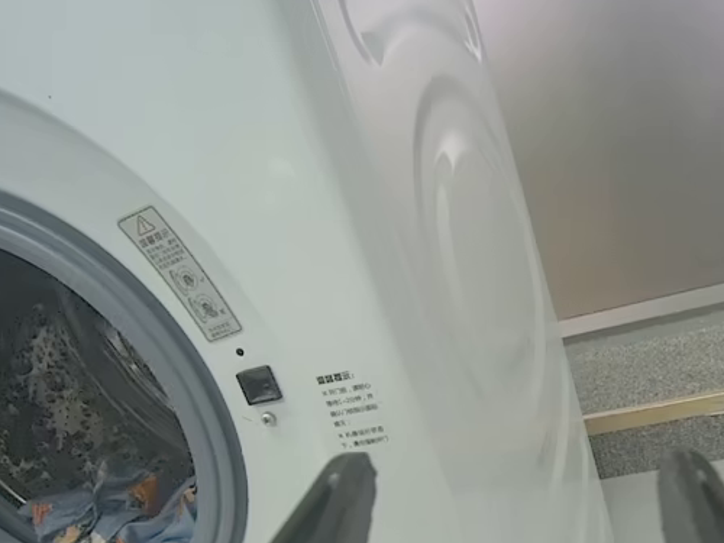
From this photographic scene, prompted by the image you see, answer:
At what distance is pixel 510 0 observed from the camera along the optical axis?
1.217m

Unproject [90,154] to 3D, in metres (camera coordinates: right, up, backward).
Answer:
(-0.142, 0.061, -0.430)

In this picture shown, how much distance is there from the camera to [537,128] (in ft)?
4.118

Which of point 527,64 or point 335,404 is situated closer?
point 335,404

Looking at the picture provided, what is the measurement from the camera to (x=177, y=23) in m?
0.377

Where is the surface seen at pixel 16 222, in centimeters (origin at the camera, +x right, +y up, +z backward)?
(-19.6, 2.6, -46.7)

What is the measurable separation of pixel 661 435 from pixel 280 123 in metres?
0.846

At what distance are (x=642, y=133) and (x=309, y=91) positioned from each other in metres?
0.976

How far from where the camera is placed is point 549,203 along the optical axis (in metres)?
1.282

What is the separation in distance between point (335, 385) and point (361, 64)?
17.9 centimetres

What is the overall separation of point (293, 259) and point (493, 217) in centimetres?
25.9

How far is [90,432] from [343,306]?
427 mm

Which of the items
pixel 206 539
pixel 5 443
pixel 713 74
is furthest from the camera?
pixel 713 74

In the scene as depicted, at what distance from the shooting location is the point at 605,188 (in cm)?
124.1

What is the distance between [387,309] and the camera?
39.2 cm

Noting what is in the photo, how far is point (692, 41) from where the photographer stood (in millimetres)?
1130

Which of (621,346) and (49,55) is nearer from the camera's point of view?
(49,55)

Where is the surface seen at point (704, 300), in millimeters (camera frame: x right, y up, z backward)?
(611, -45, -1200)

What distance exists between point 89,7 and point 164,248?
125mm

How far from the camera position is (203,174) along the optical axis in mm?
397

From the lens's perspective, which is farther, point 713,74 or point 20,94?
point 713,74

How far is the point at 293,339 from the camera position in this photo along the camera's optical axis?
408mm

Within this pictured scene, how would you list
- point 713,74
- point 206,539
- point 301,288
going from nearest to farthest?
point 301,288 < point 206,539 < point 713,74
